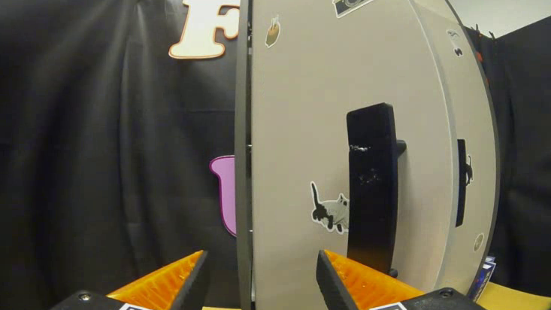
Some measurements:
[request] how far the spot at pixel <216, 93> from the spot at pixel <196, 171>
Report lengths in mm. Answer in a sentence.
[reply] I get 269 mm.
[request] How far does the spot at pixel <131, 4> lie from the point of view of this shot in mm? Tell me briefly.
[reply] Depth: 566 mm.
[request] So how far away from us is the spot at pixel <177, 61> in this picture in mm? Tell me briefly.
[reply] Roughly 647 mm from the viewpoint.
[request] Say which is more distant from the camera: the spot at pixel <416, 132> or the spot at pixel <216, 93>. Tell me briefly.
[reply] Probably the spot at pixel <216, 93>.
[request] What depth does the camera see the spot at pixel <196, 171> at in mm? Answer in a sentence.
[reply] The camera is 679 mm from the spot at pixel <196, 171>.
